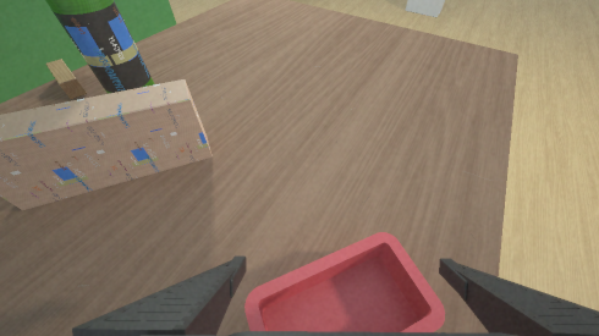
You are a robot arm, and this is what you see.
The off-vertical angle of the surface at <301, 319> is 90°.
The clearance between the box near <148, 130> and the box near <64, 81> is 12 cm.
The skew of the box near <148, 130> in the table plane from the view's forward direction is 68°.
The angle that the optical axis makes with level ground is 50°.
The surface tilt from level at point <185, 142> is 90°.
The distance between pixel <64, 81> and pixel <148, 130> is 19 cm.
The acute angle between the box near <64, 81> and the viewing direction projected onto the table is 42°.
